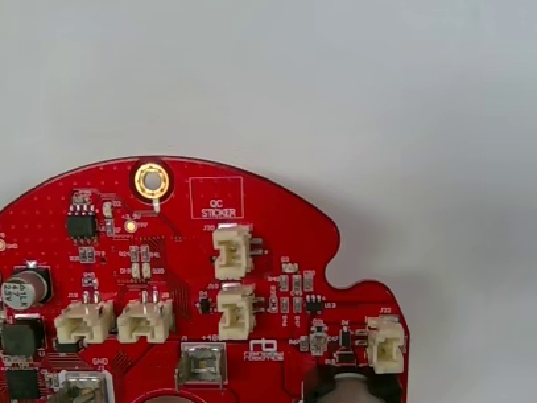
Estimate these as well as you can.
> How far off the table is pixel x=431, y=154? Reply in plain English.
It's 0 mm up.
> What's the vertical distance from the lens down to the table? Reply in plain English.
The camera is at 117 mm.
